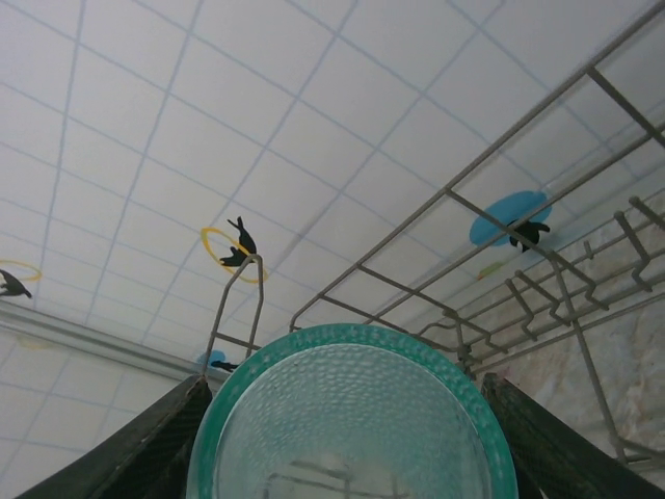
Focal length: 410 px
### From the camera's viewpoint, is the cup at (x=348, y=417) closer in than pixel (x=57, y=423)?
yep

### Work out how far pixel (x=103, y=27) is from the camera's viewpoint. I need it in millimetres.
309

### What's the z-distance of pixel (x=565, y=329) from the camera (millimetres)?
345

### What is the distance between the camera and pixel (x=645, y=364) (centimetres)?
28.3

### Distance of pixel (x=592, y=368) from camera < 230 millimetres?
nope

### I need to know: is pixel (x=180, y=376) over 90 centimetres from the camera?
nope

